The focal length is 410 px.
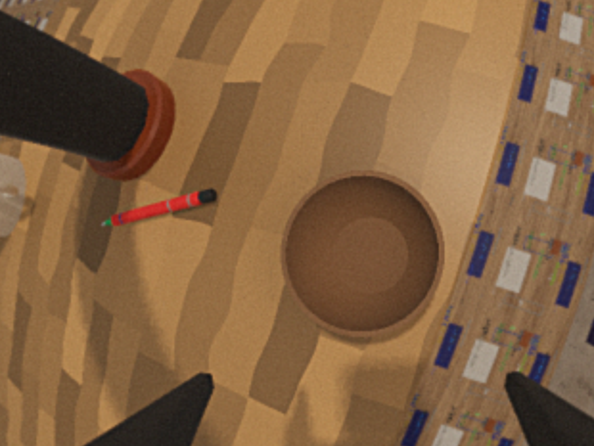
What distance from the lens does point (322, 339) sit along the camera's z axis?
23.8cm

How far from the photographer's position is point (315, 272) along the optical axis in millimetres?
231

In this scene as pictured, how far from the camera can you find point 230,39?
0.953 ft

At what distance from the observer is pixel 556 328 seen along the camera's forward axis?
703 mm

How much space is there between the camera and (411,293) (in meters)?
0.209

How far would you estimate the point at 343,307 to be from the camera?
222 millimetres

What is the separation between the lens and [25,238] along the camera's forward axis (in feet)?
1.177

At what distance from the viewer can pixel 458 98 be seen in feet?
0.738
